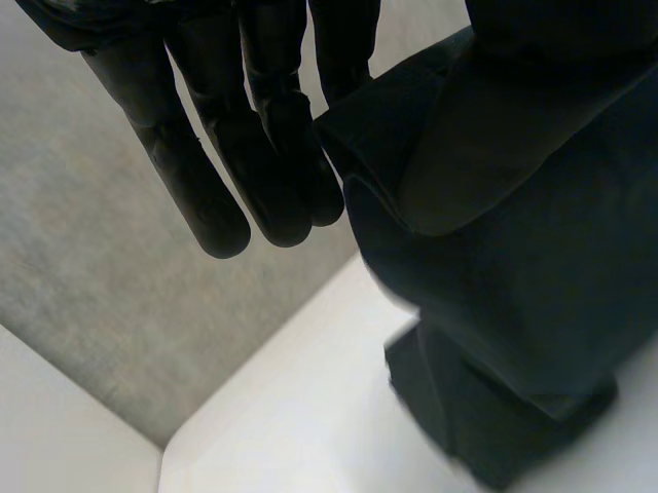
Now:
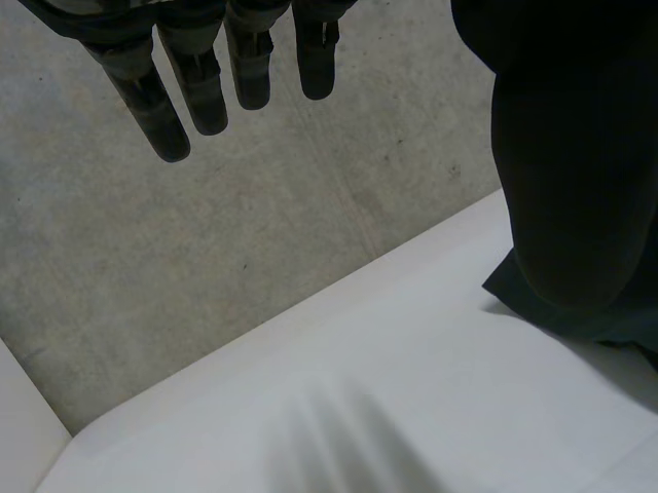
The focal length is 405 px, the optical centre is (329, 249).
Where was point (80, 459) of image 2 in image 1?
[182, 464]
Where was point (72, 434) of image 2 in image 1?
[163, 448]
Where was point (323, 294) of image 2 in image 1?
[337, 280]
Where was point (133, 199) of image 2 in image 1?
[155, 243]
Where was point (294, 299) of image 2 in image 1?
[313, 290]
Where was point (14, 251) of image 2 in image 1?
[69, 313]
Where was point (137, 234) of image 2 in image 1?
[167, 272]
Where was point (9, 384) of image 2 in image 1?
[103, 422]
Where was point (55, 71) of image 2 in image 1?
[56, 149]
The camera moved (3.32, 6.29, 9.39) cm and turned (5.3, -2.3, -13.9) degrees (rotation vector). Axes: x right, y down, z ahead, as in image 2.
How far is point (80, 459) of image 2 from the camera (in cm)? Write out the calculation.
Match in image 1: (182, 464)
Lens distortion: small
Without the rotation = (182, 464) rotated by (-5.3, 2.3, 13.9) degrees = (140, 468)
Disparity in x = 140 - 80 = 60 px
Pixels from centre = 140 - 329 = -189 px
Depth = (focal length * move right - pixels from centre * move ahead) / disparity = (405 * 3.32 - (-189) * 9.39) / 60 = (1344.6 - (-1774.71)) / 60 = 3119.31 / 60 = 52.0 cm
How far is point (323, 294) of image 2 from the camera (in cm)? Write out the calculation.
Match in image 1: (337, 280)
Lens distortion: small
Without the rotation = (337, 280) rotated by (-5.3, 2.3, 13.9) degrees = (341, 321)
Disparity in y = 321 - 294 = 27 px
Pixels from centre = 321 - 249 = 72 px
Depth = (focal length * move down - pixels from centre * move ahead) / disparity = (405 * 6.29 - 72 * 9.39) / 27 = (2547.45 - 676.08) / 27 = 1871.37 / 27 = 69.3 cm
